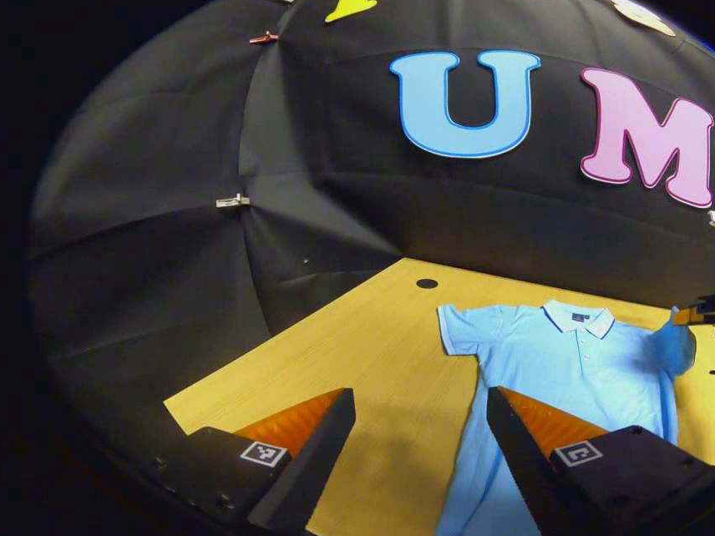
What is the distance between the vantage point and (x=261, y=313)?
78.9 cm

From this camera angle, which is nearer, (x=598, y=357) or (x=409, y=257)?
(x=598, y=357)

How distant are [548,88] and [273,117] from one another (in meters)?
0.716

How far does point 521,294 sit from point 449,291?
0.172 m

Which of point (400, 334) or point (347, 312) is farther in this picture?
point (347, 312)

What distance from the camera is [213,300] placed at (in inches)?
26.95

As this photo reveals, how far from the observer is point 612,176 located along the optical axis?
303 millimetres

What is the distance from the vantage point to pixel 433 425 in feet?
0.817

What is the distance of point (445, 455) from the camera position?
205mm

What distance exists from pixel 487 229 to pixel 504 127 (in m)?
0.271

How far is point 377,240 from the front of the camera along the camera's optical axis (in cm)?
76.6

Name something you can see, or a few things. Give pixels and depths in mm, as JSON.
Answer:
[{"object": "light blue polo shirt", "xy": [573, 362], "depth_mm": 291}, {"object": "wooden table", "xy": [380, 360], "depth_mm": 379}]

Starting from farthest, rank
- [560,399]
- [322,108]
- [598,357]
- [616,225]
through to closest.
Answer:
[322,108]
[616,225]
[598,357]
[560,399]

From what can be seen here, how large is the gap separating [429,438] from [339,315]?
329mm

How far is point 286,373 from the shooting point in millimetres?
364

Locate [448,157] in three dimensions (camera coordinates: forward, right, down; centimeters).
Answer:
(50.9, 18.5, -27.6)

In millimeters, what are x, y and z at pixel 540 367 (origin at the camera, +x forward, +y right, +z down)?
(306, 264, 175)

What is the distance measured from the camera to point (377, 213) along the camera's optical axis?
707 mm
